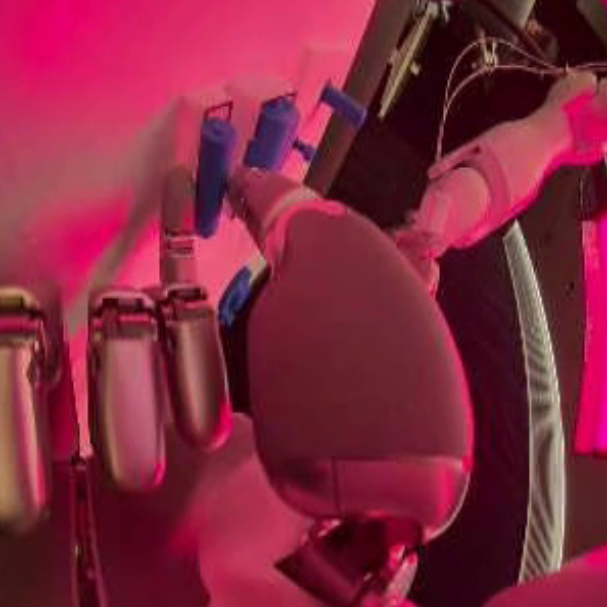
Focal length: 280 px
pixel x=13, y=150 z-depth:
3.9 cm
range delta pixel x=142, y=111 minus pixel x=74, y=103:
2.6 cm
pixel x=131, y=240 or pixel x=321, y=41 nearer camera:
pixel x=131, y=240
pixel x=313, y=27-pixel x=117, y=105 closer to camera:
pixel x=117, y=105
straight-line distance pixel x=142, y=111 to pixel x=74, y=103:
2.8 cm
